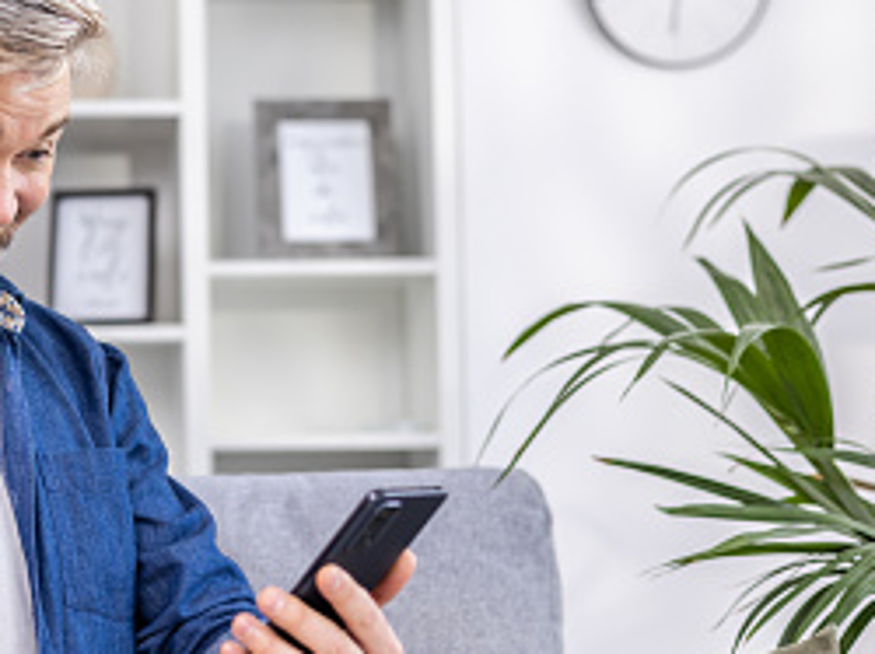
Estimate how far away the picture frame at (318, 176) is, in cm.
324.0
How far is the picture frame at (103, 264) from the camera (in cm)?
322.1
